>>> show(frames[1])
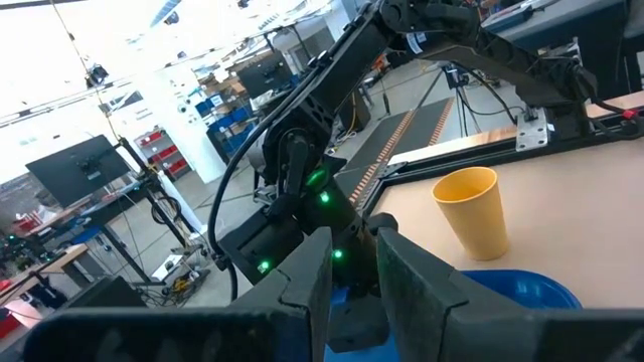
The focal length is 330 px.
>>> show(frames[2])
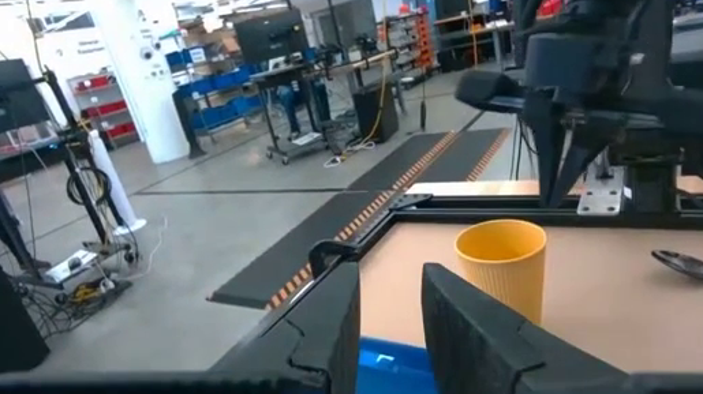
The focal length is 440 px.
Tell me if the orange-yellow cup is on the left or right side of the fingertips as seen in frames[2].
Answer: right
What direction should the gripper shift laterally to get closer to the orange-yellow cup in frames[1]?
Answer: right
